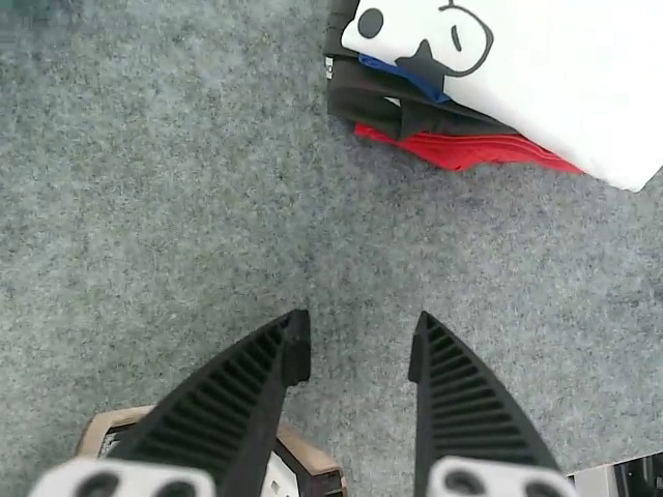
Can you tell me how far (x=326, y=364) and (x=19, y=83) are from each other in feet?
0.664

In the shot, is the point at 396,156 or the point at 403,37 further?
the point at 396,156

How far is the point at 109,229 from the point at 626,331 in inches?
11.64

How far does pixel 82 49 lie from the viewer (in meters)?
0.219

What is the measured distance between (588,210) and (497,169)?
2.43 inches

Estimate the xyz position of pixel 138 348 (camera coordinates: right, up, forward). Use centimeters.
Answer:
(-10.2, -5.0, 23.6)

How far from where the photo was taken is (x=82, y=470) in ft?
0.233

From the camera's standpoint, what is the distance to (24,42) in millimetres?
214

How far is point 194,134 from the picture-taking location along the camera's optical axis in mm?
231

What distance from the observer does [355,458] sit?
0.263 metres

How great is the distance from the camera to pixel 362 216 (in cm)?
24.8

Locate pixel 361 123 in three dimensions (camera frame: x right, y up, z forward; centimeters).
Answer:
(0.9, 6.0, 22.4)

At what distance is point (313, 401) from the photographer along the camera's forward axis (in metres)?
0.255

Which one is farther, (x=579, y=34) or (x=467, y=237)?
(x=467, y=237)

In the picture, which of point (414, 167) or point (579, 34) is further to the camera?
point (414, 167)

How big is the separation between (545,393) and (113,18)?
1.000ft

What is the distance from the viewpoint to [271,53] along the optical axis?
0.233 meters
